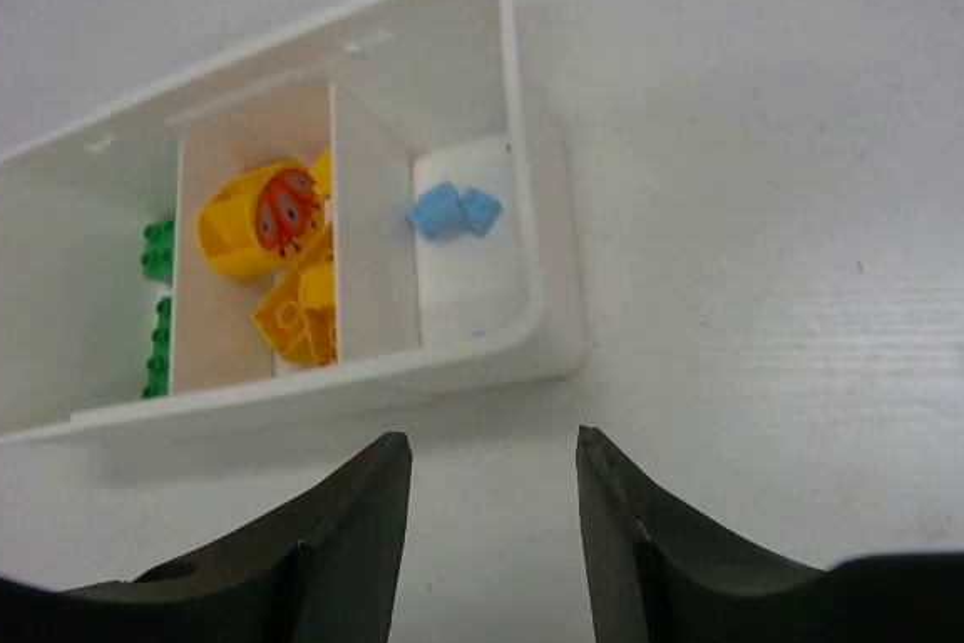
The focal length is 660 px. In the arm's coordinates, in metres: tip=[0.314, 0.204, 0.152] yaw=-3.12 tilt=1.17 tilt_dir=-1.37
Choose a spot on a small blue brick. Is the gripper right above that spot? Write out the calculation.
Small blue brick: at (439, 216)
Where the gripper would land: (629, 483)
Offset right in the image ≈ -0.073 m
Offset up in the image ≈ 0.119 m
Image right, in the arm's axes = (cos(yaw), sin(yaw)) = (cos(-3.12), sin(-3.12)) = (-1.000, -0.022)
Image up, in the arm's axes = (-sin(yaw), cos(yaw)) = (0.022, -1.000)
Move = offset right × image right + offset up × image up = -0.073 × (-1.000, -0.022) + 0.119 × (0.022, -1.000) = (0.076, -0.117) m
Goal = tip + move = (0.314, 0.204) + (0.076, -0.117) = (0.390, 0.087) m
Distance to move = √(0.076² + (-0.117)²) = 0.140 m
Lined up (within 0.02 m)? 0.140 ≥ 0.02, so no
